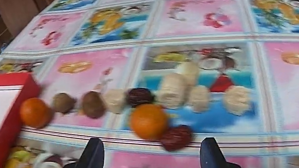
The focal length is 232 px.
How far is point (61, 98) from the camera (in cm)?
23.3
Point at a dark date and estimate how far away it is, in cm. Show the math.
Pixel: (140, 97)
Edges: (126, 99), (152, 93)
Size in pixels = √((152 - 126)² + (99 - 93)²) = 27 px
Physical size ≈ 2.6 cm
Distance = focal length × physical size / size in pixels = 232 × 2.6 / 27 = 22.3 cm
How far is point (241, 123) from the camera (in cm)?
18.4
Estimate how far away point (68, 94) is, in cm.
26.4
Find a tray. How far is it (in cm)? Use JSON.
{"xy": [4, 135], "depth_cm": 20.4}
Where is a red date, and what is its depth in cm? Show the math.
Pixel: (177, 137)
Edges: (159, 141), (193, 135)
Size in pixels = √((193 - 159)² + (141 - 135)²) = 35 px
Physical size ≈ 2.7 cm
Distance = focal length × physical size / size in pixels = 232 × 2.7 / 35 = 17.9 cm
